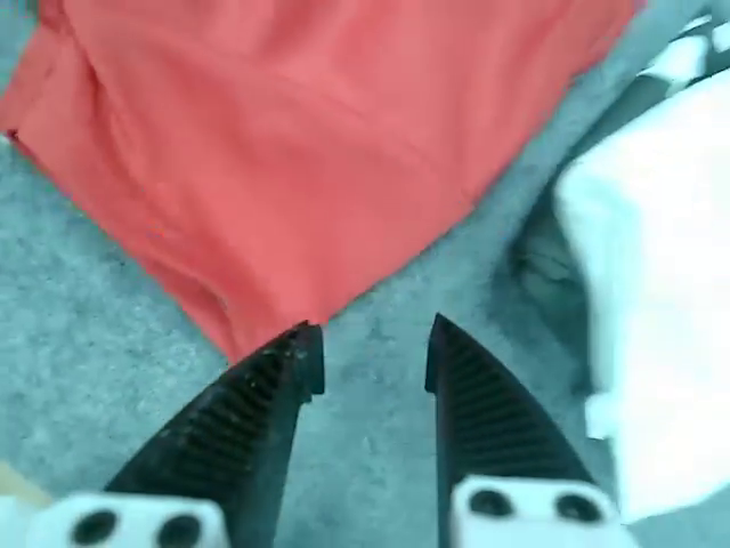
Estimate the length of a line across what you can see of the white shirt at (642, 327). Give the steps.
True size: about 15.6 cm
Edges: (642, 115), (642, 518)
Apparent size = 518 - 115 = 403 px
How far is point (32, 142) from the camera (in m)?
0.153
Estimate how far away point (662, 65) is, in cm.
21.7
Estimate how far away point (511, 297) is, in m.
0.222
